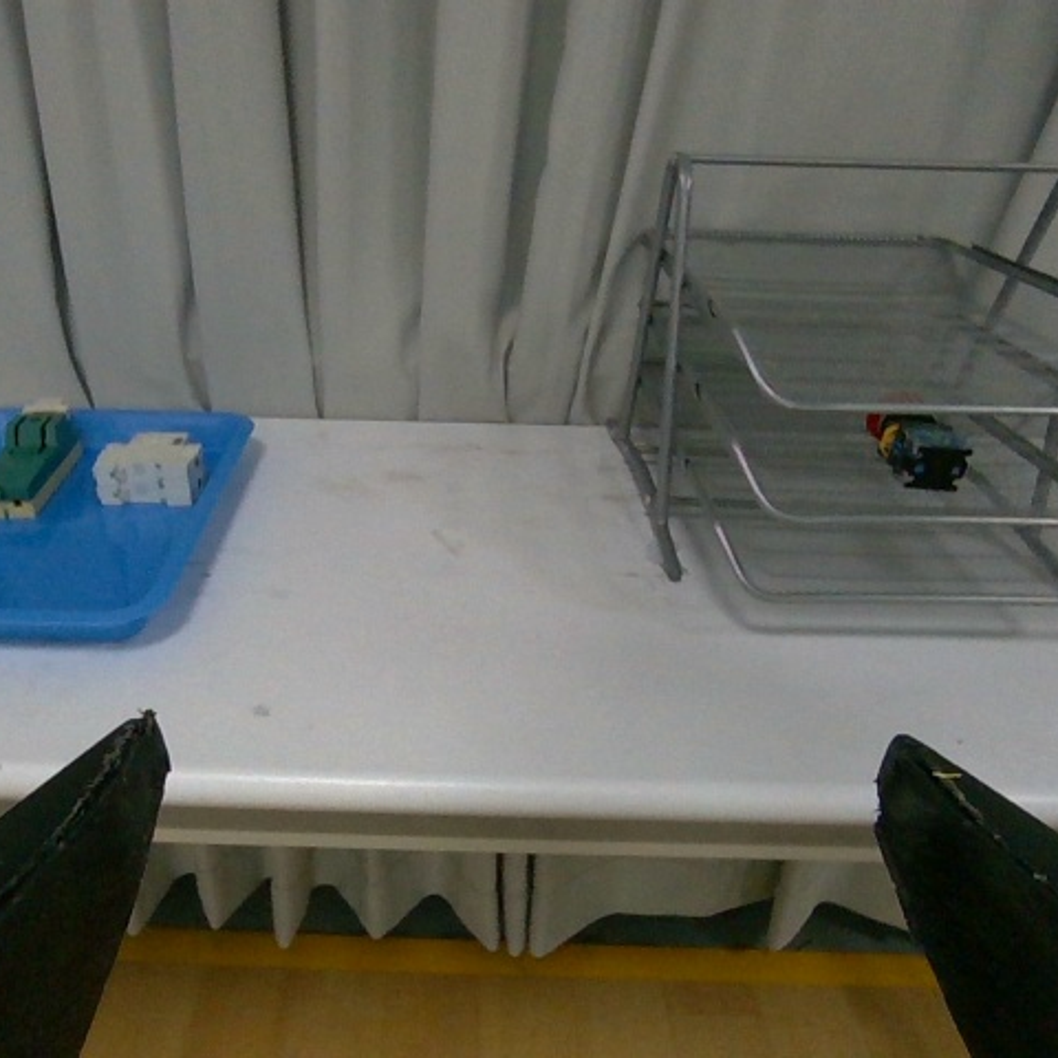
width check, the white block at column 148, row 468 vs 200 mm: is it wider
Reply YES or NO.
NO
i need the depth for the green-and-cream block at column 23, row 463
691 mm
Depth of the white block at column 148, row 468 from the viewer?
678 mm
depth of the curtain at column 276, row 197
719 mm
